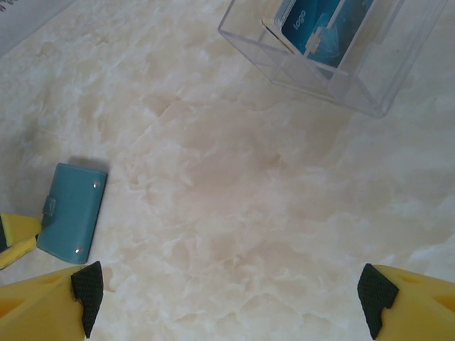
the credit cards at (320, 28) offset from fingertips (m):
right: 0.058, up: 0.079, forward: 0.129
